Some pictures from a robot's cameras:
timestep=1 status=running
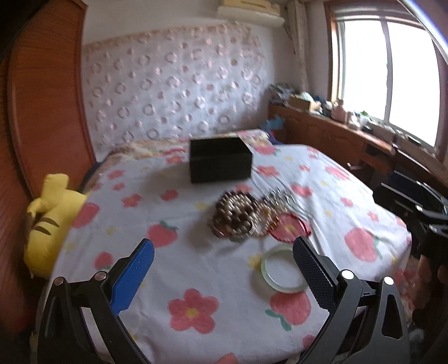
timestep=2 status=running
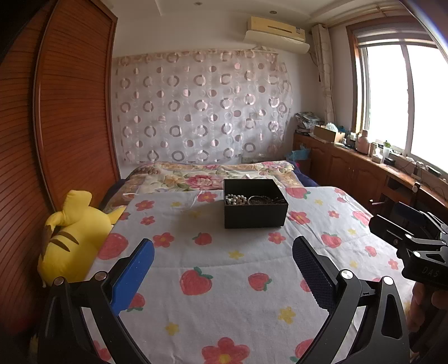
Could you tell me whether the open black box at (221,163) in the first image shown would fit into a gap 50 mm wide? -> no
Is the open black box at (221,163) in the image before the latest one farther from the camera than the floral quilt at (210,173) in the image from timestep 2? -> no
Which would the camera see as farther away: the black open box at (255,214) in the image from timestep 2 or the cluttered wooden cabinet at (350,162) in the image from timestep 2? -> cluttered wooden cabinet
